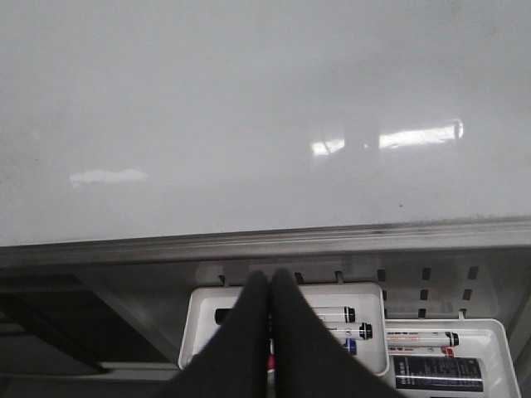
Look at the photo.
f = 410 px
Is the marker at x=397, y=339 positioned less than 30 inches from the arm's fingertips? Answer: yes
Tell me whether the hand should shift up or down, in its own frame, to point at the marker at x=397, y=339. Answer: down
